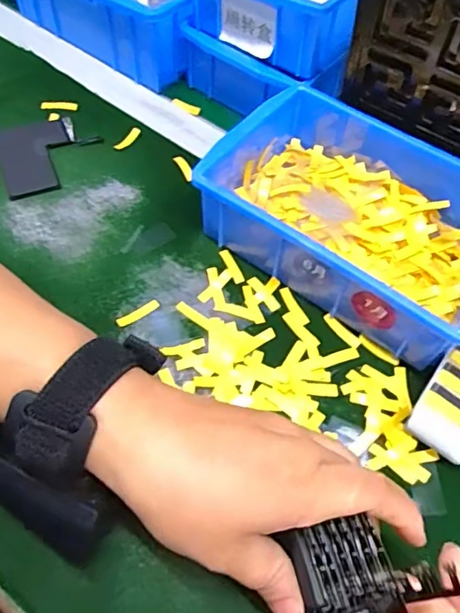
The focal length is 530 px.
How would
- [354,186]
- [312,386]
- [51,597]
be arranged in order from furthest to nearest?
[354,186], [312,386], [51,597]

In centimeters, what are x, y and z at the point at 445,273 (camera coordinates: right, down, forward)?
(14.8, -2.4, 36.0)

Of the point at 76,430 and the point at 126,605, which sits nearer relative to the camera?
the point at 76,430

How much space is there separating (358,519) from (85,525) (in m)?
0.116

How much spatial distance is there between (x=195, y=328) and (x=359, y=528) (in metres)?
0.163

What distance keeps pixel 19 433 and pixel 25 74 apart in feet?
1.267

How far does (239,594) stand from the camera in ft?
0.896

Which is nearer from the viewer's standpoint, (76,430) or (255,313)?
(76,430)

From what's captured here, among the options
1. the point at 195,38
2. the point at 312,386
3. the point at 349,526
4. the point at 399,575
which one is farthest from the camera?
the point at 195,38

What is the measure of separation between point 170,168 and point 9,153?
0.129m

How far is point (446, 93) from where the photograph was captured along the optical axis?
0.338 meters

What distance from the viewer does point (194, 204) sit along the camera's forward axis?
1.340 ft

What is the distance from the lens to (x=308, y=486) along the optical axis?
21.6 centimetres

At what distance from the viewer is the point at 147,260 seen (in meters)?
0.373

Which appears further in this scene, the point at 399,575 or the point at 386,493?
the point at 386,493

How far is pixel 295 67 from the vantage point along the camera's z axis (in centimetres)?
39.3

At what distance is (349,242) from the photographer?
1.192 ft

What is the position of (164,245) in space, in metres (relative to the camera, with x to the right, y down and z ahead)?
(-0.048, -0.046, 0.383)

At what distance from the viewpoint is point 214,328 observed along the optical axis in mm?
346

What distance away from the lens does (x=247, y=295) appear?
14.24 inches

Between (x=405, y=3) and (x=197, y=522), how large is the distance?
0.304 meters

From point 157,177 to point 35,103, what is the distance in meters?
0.137

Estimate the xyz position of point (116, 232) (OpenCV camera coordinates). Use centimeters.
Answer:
(-8.3, -5.5, 38.5)
